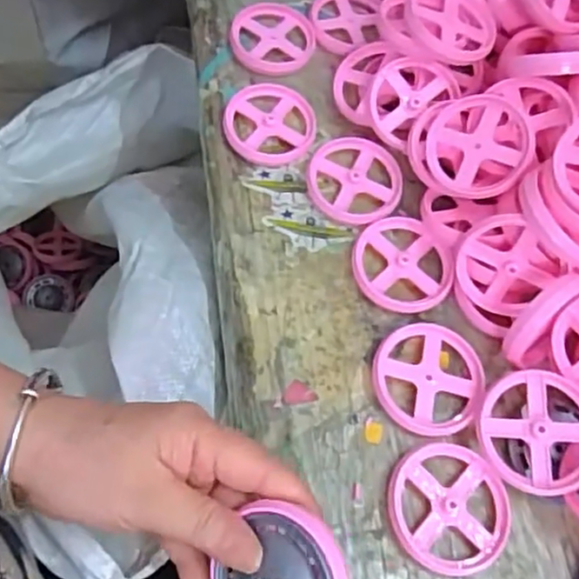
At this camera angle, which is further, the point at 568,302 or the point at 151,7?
the point at 151,7

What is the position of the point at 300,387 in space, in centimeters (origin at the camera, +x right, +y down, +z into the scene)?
(0.6, 5.7, 38.7)

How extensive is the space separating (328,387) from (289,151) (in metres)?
0.163

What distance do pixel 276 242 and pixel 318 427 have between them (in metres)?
0.121

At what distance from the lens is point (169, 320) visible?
40.0 centimetres

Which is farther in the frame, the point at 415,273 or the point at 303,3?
the point at 303,3

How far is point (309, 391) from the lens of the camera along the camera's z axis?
1.269 ft

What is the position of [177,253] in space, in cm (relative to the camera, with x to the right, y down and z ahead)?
(-7.7, -2.5, 44.3)

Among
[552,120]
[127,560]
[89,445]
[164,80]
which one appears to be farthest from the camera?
[164,80]

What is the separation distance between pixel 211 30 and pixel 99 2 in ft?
0.680

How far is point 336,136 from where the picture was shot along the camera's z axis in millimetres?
463

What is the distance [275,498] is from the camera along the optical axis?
292mm

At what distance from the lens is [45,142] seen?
0.582 m

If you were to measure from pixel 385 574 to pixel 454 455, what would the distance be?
7.3 cm

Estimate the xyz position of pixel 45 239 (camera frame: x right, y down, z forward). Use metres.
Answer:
(-0.333, -0.069, 0.868)

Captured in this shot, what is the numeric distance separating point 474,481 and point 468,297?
0.358 ft

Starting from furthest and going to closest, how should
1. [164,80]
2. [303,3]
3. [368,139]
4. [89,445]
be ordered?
[164,80] → [303,3] → [368,139] → [89,445]

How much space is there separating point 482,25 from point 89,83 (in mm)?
348

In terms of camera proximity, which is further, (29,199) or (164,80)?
(164,80)

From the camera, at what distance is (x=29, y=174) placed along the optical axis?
1.788ft

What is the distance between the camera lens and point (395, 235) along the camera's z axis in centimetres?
44.0

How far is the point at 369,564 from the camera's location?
0.351 meters

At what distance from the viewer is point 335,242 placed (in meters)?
0.430
